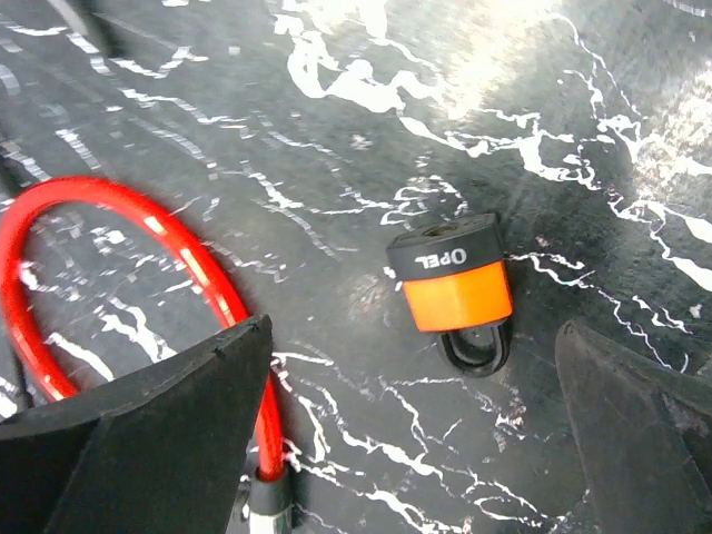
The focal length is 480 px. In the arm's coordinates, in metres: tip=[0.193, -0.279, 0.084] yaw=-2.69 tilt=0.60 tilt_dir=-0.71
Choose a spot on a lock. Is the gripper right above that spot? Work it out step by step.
Lock: pixel (454, 279)
Where the gripper would land: (444, 278)
Gap right in the image ≈ 0.004 m
Gap up in the image ≈ -0.001 m
Image right, in the arm's axes = (cos(yaw), sin(yaw)) = (cos(-2.69), sin(-2.69)) = (-0.900, -0.436)
Image up, in the arm's axes = (-sin(yaw), cos(yaw)) = (0.436, -0.900)
Move = gap right × image right + gap up × image up = 0.004 × (-0.900, -0.436) + (-0.001) × (0.436, -0.900) = (-0.004, -0.001) m
Target = tip + move = (0.193, -0.279) + (-0.004, -0.001) = (0.189, -0.280) m
Distance to move = √((-0.004)² + (-0.001)²) = 0.004 m
Lined up (within 0.02 m)? 0.004 < 0.02, so yes
